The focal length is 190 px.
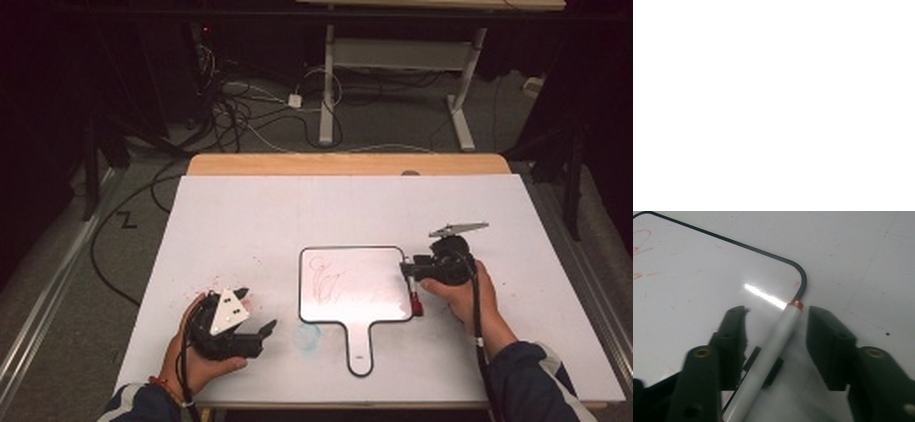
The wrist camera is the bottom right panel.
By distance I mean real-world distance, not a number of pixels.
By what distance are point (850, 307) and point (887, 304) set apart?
2.2 centimetres

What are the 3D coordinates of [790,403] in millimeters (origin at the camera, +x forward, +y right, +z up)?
(106, 9, -48)

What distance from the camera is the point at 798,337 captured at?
121 mm

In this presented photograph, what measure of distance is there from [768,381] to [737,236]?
12.3 cm

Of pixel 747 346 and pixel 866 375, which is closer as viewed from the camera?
pixel 866 375

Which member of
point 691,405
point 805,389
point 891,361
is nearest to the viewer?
point 691,405

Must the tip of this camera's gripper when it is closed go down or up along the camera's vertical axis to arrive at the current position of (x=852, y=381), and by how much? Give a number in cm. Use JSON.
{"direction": "down", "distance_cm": 1.7}

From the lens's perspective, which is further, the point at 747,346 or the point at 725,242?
the point at 725,242

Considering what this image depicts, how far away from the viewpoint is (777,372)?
111 mm

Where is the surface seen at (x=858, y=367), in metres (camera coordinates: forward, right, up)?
(0.066, 0.028, -0.017)

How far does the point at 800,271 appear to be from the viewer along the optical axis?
0.135 metres

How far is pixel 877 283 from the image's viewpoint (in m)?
0.129

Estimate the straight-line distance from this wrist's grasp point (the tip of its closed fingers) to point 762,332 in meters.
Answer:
0.013

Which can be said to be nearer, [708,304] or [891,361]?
[891,361]

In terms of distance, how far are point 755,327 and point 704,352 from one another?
56mm

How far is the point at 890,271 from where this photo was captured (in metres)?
0.131

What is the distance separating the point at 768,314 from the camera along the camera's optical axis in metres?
0.126

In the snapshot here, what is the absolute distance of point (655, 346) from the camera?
5.00 inches

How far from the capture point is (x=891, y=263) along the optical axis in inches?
5.26

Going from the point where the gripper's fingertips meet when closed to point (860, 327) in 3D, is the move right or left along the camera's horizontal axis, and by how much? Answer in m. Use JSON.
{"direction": "right", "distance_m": 0.050}

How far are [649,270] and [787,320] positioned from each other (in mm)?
131

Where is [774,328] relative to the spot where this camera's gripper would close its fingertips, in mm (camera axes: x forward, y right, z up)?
(6, -1, -1)

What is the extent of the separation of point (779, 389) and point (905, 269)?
112mm

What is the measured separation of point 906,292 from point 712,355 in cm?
12.2

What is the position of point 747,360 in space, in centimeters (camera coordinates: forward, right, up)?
(10.9, -1.6, -2.6)

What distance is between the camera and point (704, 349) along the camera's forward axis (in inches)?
2.76

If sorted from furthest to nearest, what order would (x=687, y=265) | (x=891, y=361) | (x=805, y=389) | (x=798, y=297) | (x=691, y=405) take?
(x=687, y=265) > (x=798, y=297) > (x=805, y=389) > (x=891, y=361) > (x=691, y=405)
